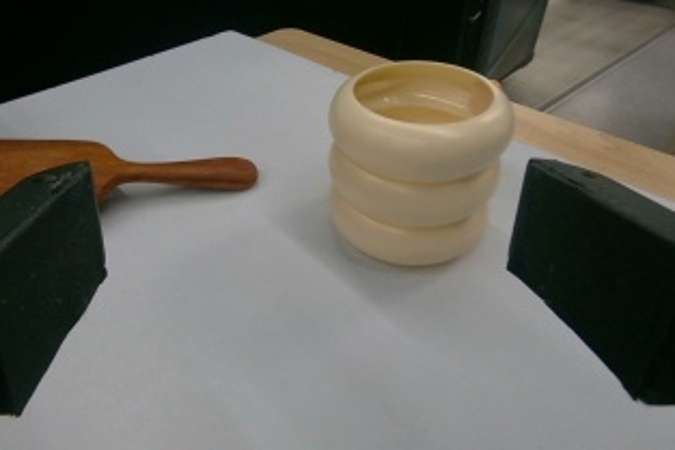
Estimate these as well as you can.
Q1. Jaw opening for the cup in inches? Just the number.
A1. 3.7

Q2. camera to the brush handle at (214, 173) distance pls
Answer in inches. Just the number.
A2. 14.0

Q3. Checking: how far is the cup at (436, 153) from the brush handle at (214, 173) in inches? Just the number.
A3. 6.9

